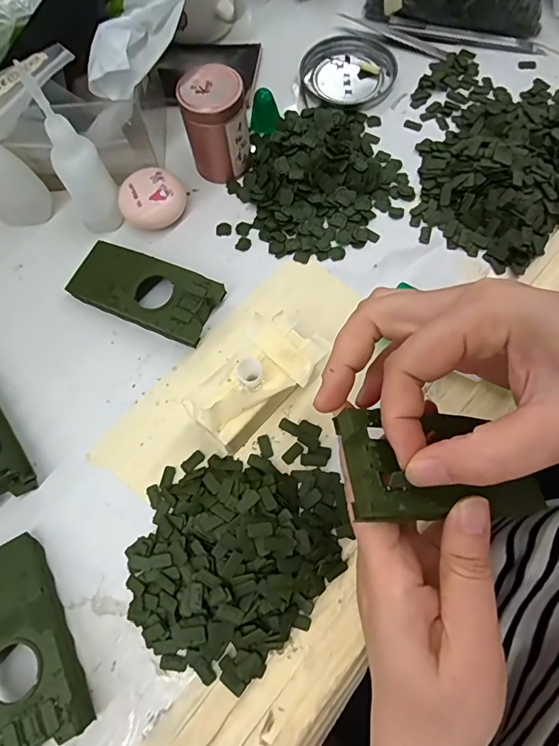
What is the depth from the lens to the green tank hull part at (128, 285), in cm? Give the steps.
Edge pixels: (81, 263), (209, 316)
True size parallel to the image plane ≈ 9.6 cm
Size in the image = sqrt((209 - 81)^2 + (316 - 263)^2) = 139 px
Focal length ≈ 450 px
Distance from the camera = focal length * true size / size in the image = 450 * 9.6 / 139 = 31.1 cm
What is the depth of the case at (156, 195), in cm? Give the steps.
Edge pixels: (117, 198), (187, 198)
True size parallel to the image plane ≈ 5.2 cm
Size in the image = 187 - 117 = 70 px
Distance from the camera = focal length * true size / size in the image = 450 * 5.2 / 70 = 33.4 cm
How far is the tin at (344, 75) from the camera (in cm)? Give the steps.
Edge pixels: (298, 72), (397, 72)
True size parallel to the image plane ≈ 8.5 cm
Size in the image = 397 - 298 = 99 px
Distance from the camera = focal length * true size / size in the image = 450 * 8.5 / 99 = 38.6 cm
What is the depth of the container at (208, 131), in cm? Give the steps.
Edge pixels: (203, 65), (236, 179)
True size parallel to the image plane ≈ 8.6 cm
Size in the image = sqrt((236 - 203)^2 + (179 - 65)^2) = 119 px
Distance from the camera = focal length * true size / size in the image = 450 * 8.6 / 119 = 32.5 cm
